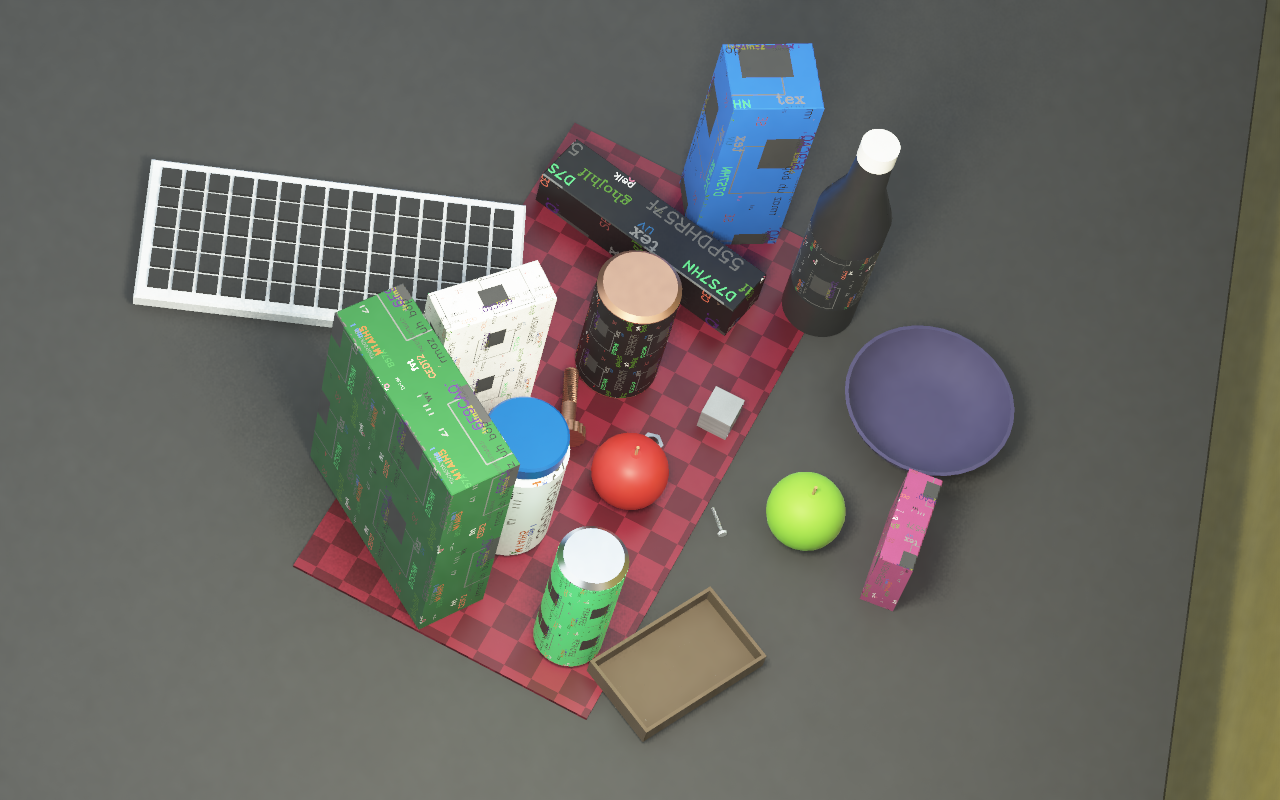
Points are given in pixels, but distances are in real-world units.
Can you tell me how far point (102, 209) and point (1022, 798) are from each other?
2.805 feet

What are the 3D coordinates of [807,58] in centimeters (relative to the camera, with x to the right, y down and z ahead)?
(13.0, -26.5, 273.9)

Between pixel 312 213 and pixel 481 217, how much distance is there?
135mm

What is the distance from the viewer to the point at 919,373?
2840mm

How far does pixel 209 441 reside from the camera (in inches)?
106.69

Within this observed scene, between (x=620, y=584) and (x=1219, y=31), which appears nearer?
(x=620, y=584)

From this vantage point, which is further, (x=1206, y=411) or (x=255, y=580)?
(x=1206, y=411)

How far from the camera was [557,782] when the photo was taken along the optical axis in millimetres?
2614

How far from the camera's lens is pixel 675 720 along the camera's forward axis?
265.0cm

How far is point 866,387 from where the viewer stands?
2819 millimetres

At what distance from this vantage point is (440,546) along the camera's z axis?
2.541m

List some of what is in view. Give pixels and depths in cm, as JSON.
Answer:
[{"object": "bowl", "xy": [929, 400], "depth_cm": 283.1}]

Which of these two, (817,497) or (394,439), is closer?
(394,439)

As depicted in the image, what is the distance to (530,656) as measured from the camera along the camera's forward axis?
104.69 inches

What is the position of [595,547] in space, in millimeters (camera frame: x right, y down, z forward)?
(-32, 107, 2562)

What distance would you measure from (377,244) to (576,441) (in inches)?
9.00

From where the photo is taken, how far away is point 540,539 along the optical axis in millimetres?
2698

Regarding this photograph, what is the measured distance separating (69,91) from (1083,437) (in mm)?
862
